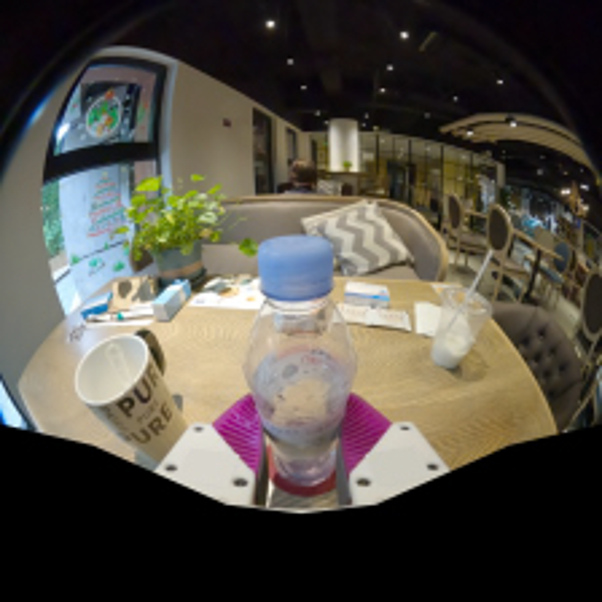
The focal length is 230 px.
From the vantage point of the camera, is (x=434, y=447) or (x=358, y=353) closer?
(x=434, y=447)

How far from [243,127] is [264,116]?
47.65 inches

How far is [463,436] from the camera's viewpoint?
198 mm

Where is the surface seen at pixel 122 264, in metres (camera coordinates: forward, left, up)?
(1.295, 1.292, 0.251)

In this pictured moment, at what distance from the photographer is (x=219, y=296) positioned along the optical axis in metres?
0.51

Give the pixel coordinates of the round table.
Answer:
[498,399]

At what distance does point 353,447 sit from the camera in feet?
0.27

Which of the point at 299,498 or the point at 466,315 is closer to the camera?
the point at 299,498

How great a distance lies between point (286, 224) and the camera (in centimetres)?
141.7

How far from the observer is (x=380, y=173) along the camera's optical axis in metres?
5.18

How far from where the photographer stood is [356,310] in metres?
0.46

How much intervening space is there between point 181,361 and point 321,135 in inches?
260.85

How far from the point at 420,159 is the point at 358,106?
2.25 metres

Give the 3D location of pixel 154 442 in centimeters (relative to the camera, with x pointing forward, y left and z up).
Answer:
(15.0, 13.5, -13.0)

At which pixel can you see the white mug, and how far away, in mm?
[130, 393], 127 mm

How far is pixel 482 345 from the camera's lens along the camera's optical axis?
1.129 feet

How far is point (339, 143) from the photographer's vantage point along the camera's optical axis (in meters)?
4.16

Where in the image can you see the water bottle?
(299,358)

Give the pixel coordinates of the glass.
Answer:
[452, 334]

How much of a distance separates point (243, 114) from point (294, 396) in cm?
370.1

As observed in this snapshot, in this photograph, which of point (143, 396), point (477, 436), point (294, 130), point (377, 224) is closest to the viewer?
point (143, 396)
